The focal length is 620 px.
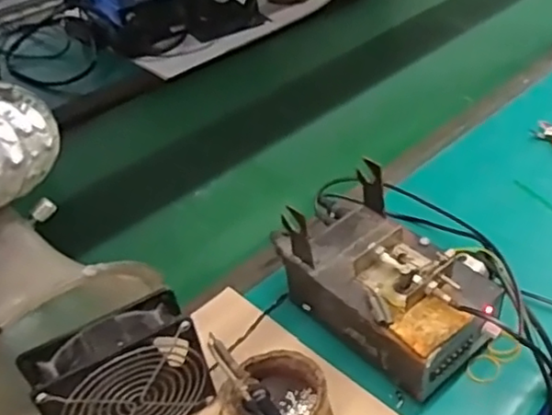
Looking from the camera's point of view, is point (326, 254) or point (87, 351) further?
point (326, 254)

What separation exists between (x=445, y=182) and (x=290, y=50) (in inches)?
19.30

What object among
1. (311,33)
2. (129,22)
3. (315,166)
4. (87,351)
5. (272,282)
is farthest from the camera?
(311,33)

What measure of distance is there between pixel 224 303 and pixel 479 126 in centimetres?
45.0

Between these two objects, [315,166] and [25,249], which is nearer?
[25,249]

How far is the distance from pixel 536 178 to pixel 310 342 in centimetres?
37.2

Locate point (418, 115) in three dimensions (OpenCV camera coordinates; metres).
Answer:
(0.203, -0.128, 0.865)

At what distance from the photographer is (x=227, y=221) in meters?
0.764

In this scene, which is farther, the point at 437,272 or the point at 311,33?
the point at 311,33

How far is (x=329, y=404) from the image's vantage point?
53.5cm

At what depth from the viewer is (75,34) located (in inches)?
44.68

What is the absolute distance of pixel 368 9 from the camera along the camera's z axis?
1.232 meters

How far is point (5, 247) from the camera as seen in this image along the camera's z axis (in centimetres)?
53.3

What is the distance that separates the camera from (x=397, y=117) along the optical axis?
85.7 centimetres

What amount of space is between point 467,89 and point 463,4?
33.2 centimetres

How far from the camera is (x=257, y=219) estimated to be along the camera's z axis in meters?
0.770

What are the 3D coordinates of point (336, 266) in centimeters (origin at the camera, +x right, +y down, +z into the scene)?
(5.9, 5.6, 57.4)

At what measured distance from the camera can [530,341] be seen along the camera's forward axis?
20.14 inches

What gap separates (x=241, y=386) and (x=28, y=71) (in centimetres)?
79.6

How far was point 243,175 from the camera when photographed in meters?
0.805

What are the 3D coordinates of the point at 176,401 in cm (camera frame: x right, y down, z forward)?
(-8.0, 16.3, 52.6)

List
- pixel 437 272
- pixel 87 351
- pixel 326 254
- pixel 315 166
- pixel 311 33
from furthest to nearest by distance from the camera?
pixel 311 33 > pixel 315 166 > pixel 326 254 > pixel 437 272 > pixel 87 351

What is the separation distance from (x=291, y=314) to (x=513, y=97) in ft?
1.683
